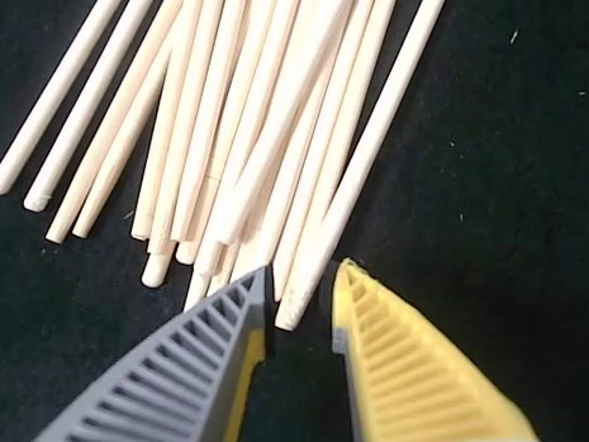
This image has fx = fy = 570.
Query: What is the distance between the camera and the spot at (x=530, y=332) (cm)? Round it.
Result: 14 cm
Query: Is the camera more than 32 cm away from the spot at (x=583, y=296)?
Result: no
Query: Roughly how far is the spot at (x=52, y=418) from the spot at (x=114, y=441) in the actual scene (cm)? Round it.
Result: 8 cm
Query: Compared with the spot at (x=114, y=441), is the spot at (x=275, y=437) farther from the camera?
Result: yes
